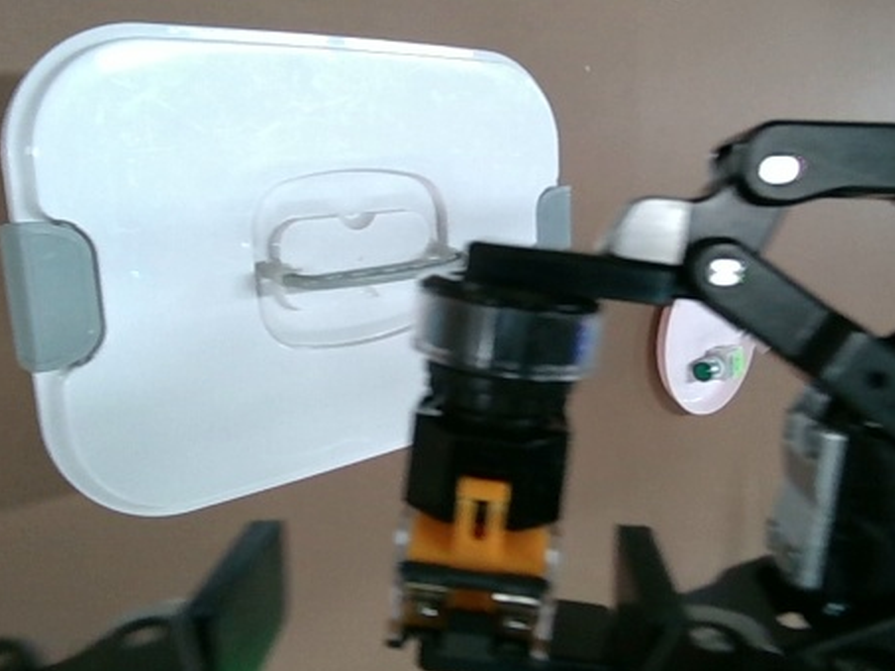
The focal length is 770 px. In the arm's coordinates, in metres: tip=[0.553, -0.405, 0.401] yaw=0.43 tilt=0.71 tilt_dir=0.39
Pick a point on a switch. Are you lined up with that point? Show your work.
Switch: at (484, 481)
Where the gripper would land if it went straight down: (445, 581)
Offset right in the image ≈ 0.000 m
Offset up in the image ≈ 0.025 m
Image right, in the arm's axes = (cos(yaw), sin(yaw)) = (cos(0.43), sin(0.43)) = (0.909, 0.417)
Image up, in the arm's axes = (-sin(yaw), cos(yaw)) = (-0.417, 0.909)
Move = offset right × image right + offset up × image up = 0.000 × (0.909, 0.417) + 0.025 × (-0.417, 0.909) = (-0.010, 0.023) m
New position = tip + move = (0.553, -0.405) + (-0.010, 0.023) = (0.543, -0.382) m
Distance to move = √((-0.010)² + 0.023²) = 0.025 m
Lined up (within 0.02 m)? 0.025 ≥ 0.02, so no
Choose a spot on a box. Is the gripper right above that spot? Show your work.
Box: at (191, 262)
Where the gripper would land if it went straight down: (445, 581)
Offset right in the image ≈ 0.036 m, after correcting for the viewing angle (in raw pixels, the point is left of the landing spot)
Offset up in the image ≈ 0.055 m
Image right, in the arm's axes = (cos(yaw), sin(yaw)) = (cos(0.43), sin(0.43)) = (0.909, 0.417)
Image up, in the arm's axes = (-sin(yaw), cos(yaw)) = (-0.417, 0.909)
Move = offset right × image right + offset up × image up = 0.036 × (0.909, 0.417) + 0.055 × (-0.417, 0.909) = (0.010, 0.065) m
New position = tip + move = (0.553, -0.405) + (0.010, 0.065) = (0.563, -0.340) m
Distance to move = √(0.010² + 0.065²) = 0.066 m
Lined up (within 0.02 m)? 0.066 ≥ 0.02, so no
